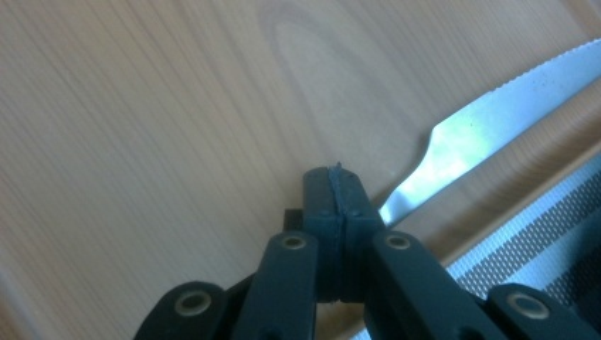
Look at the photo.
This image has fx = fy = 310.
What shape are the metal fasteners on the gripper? They are round.
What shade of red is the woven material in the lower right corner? It isn't red; it has dark and light bluish-grey bands.
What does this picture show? A black gripper is positioned at one end of a metal table knife on a wood-grain surface, with a woven material in the corner.
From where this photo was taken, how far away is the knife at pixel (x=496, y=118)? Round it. The range from the camera to the knife at pixel (x=496, y=118) is 12 cm.
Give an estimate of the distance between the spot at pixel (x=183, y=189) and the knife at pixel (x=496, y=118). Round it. As the crow flies, the spot at pixel (x=183, y=189) to the knife at pixel (x=496, y=118) is 12 cm.
